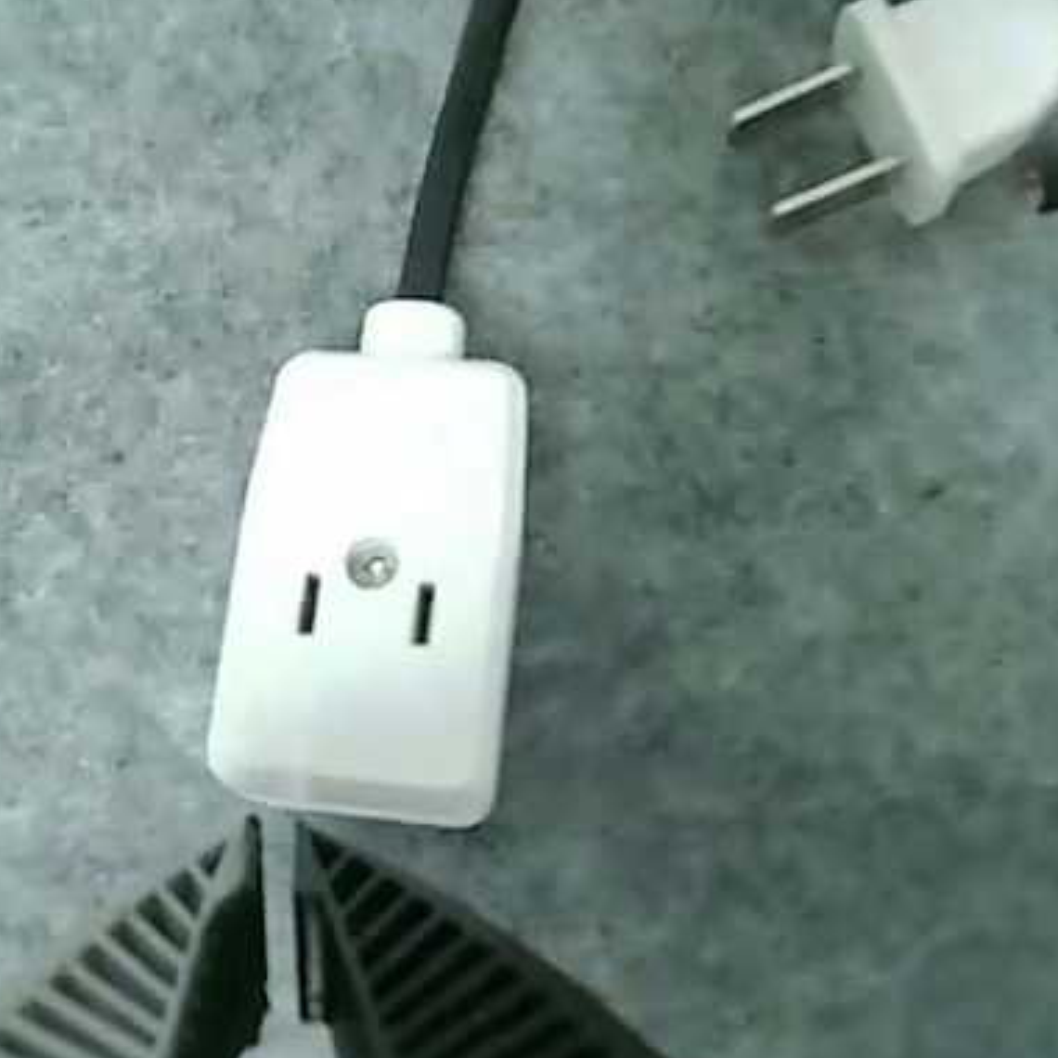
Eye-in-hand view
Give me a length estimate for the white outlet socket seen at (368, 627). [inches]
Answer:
roughly 2 inches
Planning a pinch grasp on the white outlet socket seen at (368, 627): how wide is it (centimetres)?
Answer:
roughly 3 centimetres
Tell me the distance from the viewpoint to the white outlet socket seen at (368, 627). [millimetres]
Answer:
roughly 128 millimetres
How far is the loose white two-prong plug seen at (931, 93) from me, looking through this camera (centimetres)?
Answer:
roughly 13 centimetres
